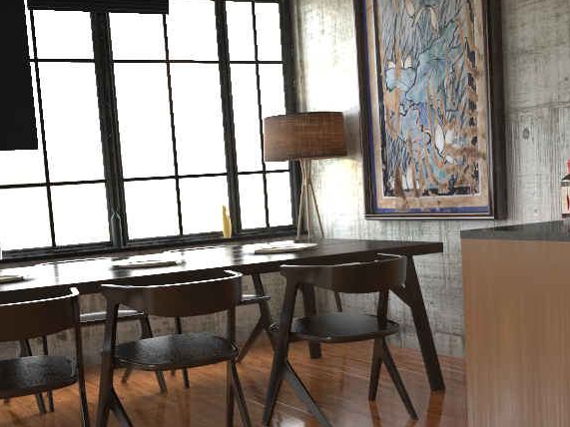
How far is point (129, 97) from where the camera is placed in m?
7.96

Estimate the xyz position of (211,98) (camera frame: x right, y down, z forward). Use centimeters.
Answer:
(-69, -106, 836)

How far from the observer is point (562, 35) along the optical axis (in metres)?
5.90

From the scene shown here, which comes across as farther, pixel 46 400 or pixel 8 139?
pixel 8 139

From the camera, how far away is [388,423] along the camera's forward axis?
5187mm

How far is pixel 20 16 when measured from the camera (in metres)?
7.42

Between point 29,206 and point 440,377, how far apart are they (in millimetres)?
3769

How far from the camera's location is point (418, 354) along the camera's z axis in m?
7.21

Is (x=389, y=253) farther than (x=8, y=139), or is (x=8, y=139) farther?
(x=8, y=139)

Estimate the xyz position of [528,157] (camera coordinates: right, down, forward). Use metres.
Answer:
(1.68, -0.38, 6.21)

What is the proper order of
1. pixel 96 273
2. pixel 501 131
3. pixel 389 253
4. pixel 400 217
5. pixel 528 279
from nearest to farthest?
1. pixel 528 279
2. pixel 96 273
3. pixel 389 253
4. pixel 501 131
5. pixel 400 217

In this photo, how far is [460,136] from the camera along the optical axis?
22.0ft

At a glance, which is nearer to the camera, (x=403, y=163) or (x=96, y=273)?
(x=96, y=273)

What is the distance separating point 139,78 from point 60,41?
29.5 inches

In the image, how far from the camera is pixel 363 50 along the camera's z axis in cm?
778

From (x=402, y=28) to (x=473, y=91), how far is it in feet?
3.27

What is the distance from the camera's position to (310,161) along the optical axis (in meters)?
8.02

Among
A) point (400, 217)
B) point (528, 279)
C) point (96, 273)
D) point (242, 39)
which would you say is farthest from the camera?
point (242, 39)

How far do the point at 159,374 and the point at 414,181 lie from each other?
8.43 ft

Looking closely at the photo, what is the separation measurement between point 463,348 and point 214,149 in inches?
119

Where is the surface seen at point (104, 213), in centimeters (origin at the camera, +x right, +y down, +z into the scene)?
(-160, 0, 783)

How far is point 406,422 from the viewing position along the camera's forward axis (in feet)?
17.0

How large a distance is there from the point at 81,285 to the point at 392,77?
11.9 ft
